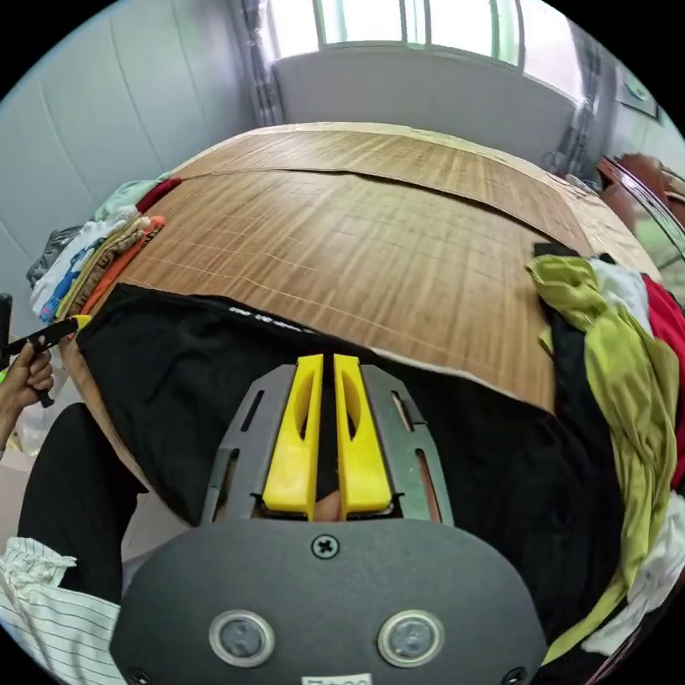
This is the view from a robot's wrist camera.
Is the surface at column 384, row 255 nearer than 0.2 meters to the camera or not?
Answer:
No
When you look at this photo, can you tell me which of the two, the surface at column 497, row 207 or the surface at column 321, row 276, is positioned farther away from the camera that took it?
Answer:
The surface at column 497, row 207
Compute the depth of the surface at column 165, row 494 in camera coordinates.
Answer:
0.18 meters
how far past the surface at column 461, row 439 is the surface at column 200, row 357, depth-wise
Answer:
0.06 meters
the depth at the surface at column 232, row 171?
Answer:
0.68 meters
How far is the surface at column 200, row 357 from the surface at column 165, row 494?
Answer:
0.17 meters
Between the surface at column 321, row 276 and the surface at column 232, row 171, what's the distance?
Answer:
0.72 meters
